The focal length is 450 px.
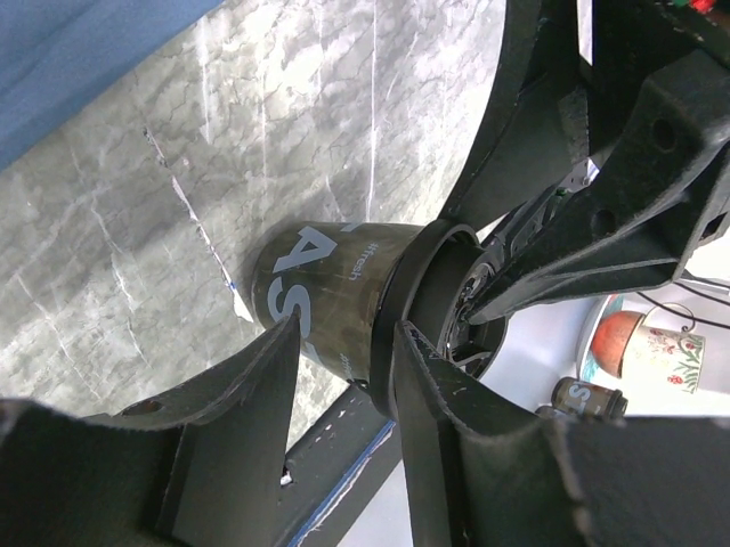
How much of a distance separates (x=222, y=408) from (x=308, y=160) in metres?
0.18

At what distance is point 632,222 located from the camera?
0.12 meters

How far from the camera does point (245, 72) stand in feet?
0.65

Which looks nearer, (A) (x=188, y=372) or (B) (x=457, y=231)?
(B) (x=457, y=231)

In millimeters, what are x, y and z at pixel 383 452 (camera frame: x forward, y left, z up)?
(377, -17, -150)

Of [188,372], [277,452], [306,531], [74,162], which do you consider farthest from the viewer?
[306,531]

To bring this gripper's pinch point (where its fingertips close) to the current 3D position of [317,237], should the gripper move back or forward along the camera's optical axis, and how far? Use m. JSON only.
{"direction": "forward", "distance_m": 0.055}

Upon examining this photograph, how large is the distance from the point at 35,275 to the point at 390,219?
0.662 feet

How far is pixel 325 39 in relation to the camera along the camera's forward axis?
0.732 ft

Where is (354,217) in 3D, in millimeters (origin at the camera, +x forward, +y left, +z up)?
(275, 6, 36)

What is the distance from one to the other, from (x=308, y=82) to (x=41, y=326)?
0.16 meters

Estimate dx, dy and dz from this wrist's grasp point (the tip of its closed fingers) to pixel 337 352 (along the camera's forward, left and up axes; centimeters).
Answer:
(3.0, 0.5, -1.3)

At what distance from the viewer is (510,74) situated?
149 millimetres

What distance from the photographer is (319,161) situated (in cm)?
24.3

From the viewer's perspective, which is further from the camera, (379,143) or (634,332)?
(634,332)

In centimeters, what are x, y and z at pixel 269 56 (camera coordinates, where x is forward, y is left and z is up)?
(20.3, 4.3, 10.1)

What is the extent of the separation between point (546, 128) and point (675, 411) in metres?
0.81

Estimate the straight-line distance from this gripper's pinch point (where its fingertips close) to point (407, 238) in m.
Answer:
0.05

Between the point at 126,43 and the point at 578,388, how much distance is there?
0.80 meters

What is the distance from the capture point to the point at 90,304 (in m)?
0.18

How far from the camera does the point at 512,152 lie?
0.553 feet

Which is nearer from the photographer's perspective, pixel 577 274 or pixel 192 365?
pixel 577 274

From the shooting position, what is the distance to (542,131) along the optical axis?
0.16 metres

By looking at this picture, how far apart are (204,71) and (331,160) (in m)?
0.08

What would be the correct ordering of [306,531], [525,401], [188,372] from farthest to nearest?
[525,401]
[306,531]
[188,372]

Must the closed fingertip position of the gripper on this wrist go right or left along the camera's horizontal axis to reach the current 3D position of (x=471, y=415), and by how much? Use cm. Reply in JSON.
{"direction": "right", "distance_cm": 2.4}

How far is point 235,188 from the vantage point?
210 millimetres
